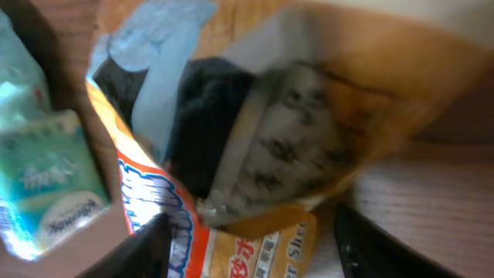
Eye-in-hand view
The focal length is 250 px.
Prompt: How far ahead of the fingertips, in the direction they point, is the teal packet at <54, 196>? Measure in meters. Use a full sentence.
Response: Along where the gripper points, the separation between its tips and the teal packet at <54, 196> is 0.045 meters.

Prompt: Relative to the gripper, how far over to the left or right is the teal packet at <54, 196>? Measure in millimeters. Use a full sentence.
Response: The horizontal offset in the image from the tool tip to the teal packet at <54, 196> is 111 millimeters to the left.

